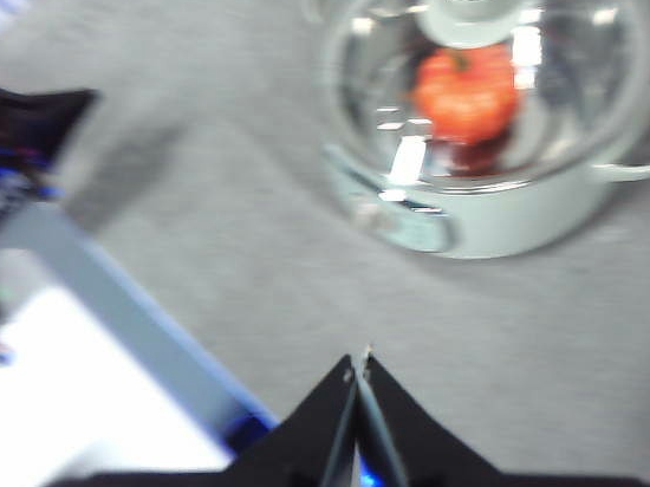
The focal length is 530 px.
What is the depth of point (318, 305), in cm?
47.5
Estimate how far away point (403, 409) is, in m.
0.10
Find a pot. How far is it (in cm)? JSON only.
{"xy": [586, 45], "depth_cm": 42.6}
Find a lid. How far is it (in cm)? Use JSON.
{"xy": [462, 89], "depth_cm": 39.9}
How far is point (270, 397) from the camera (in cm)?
45.4
